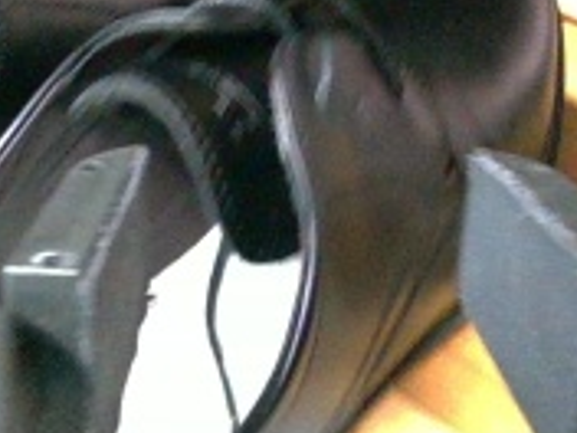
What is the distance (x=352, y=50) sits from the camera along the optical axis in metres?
0.175

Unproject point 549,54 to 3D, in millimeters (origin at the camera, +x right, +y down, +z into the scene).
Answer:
(83, -52, 230)

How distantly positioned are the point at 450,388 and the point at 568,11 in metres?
0.185

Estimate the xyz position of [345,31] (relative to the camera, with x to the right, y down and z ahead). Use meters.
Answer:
(0.014, -0.047, 0.178)

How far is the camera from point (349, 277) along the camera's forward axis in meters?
0.156

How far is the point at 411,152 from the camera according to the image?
0.180 m

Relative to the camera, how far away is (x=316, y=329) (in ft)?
0.459

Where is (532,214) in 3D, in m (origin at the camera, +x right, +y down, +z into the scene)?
(0.028, 0.000, 0.086)

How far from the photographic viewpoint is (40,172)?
0.172 metres

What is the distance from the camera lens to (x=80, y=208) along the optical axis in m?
0.083

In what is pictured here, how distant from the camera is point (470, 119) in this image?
20.1cm

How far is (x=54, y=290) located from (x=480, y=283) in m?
0.058

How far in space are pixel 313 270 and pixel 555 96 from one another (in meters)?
0.135

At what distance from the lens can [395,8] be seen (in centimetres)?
21.5

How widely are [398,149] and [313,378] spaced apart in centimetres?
6.2

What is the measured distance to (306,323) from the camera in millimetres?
138
